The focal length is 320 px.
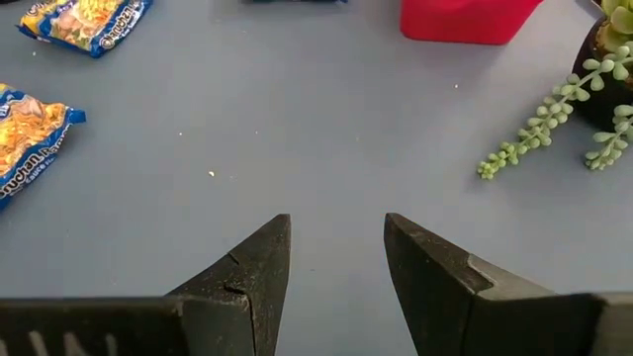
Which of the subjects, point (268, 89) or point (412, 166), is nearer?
point (412, 166)

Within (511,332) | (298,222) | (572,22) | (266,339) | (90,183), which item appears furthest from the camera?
(572,22)

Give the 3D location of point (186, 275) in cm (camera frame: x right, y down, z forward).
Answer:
(-9.2, 7.2, 23.2)

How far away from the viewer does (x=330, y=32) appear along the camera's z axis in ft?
1.136

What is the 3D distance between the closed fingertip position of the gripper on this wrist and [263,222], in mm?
147

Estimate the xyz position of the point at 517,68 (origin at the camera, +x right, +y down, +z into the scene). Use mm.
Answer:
(192, -101, 301)

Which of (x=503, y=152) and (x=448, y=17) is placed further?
(x=448, y=17)

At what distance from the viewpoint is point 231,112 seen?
0.303 m

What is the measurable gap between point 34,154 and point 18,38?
0.728ft

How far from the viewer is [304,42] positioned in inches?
13.46

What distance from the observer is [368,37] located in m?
0.338

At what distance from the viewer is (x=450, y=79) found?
0.301m

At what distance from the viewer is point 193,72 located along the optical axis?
334 millimetres

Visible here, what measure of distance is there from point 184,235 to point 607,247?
0.986ft

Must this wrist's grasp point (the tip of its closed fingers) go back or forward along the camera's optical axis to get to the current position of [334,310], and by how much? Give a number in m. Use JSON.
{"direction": "forward", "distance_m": 0.104}

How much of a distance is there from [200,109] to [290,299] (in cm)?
19.5

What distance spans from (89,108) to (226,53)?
0.482 ft

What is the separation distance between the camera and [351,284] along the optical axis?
0.220 m

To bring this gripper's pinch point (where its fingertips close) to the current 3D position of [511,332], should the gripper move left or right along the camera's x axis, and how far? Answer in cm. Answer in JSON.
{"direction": "right", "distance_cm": 2.0}

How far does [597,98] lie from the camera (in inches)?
9.24

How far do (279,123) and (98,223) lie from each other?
0.170 meters

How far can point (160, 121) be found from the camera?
305mm

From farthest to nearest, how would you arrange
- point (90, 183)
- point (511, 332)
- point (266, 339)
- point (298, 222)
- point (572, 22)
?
point (572, 22), point (90, 183), point (298, 222), point (266, 339), point (511, 332)

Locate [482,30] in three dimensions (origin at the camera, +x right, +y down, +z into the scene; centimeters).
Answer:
(16.0, -13.8, 30.4)

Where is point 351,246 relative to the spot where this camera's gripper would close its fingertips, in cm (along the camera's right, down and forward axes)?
(1.7, 3.2, 12.3)

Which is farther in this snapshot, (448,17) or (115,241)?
(448,17)

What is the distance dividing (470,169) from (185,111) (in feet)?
0.847
